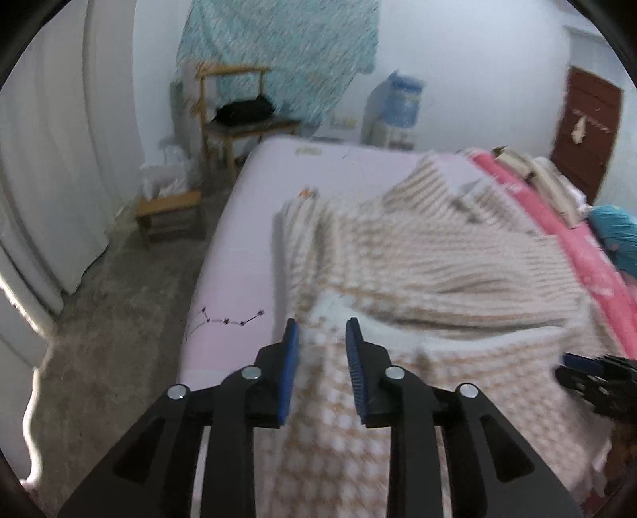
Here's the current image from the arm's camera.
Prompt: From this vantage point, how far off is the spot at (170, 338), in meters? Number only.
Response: 0.659

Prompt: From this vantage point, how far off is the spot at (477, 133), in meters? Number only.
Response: 1.514

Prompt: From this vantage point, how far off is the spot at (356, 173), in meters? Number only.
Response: 0.428

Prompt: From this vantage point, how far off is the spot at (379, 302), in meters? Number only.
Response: 0.171

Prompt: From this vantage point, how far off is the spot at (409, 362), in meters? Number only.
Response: 0.148

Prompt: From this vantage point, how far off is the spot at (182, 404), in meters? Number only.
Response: 0.061

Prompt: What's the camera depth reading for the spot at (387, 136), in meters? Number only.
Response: 1.435

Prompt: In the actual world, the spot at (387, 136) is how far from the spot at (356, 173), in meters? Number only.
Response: 1.294

